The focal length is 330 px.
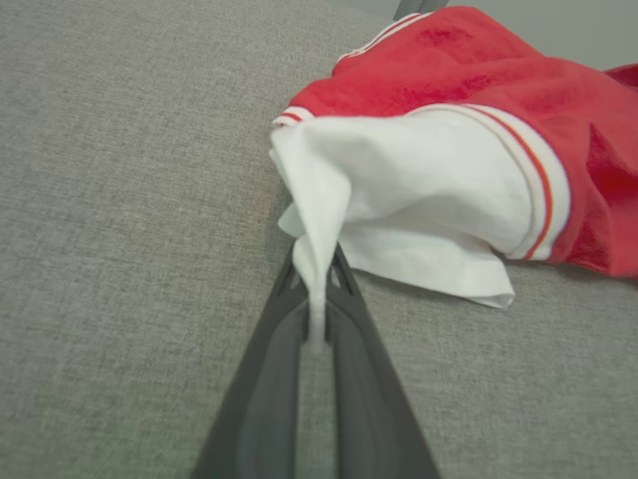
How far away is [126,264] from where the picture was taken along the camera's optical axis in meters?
0.102

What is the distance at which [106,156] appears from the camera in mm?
119

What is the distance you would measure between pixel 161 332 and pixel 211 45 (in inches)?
6.21

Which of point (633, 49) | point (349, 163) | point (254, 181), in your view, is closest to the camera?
point (349, 163)

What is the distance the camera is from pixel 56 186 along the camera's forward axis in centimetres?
10.8

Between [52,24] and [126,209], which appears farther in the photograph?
[52,24]

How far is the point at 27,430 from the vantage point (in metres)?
0.077

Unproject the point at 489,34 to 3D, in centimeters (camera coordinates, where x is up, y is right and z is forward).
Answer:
(13.0, 10.9, 20.1)

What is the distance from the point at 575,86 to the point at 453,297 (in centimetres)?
16.4

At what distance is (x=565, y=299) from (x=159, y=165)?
7.12 inches

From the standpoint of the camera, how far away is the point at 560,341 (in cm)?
13.3

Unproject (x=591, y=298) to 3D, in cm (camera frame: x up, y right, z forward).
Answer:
(-2.7, 12.5, 14.9)

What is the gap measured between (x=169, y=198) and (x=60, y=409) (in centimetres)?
7.2

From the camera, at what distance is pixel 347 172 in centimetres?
9.2

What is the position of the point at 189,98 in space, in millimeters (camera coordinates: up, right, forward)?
(66, -60, 146)

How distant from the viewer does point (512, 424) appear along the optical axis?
0.368 ft

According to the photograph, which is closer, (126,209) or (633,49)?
(126,209)

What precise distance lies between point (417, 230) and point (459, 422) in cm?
6.5

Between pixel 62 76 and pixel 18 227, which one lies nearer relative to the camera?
pixel 18 227

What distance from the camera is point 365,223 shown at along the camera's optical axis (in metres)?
0.116

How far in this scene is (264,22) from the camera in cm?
20.3

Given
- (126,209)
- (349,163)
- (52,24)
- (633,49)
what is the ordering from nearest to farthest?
1. (349,163)
2. (126,209)
3. (52,24)
4. (633,49)

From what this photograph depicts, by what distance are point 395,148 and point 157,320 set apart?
8.7 cm
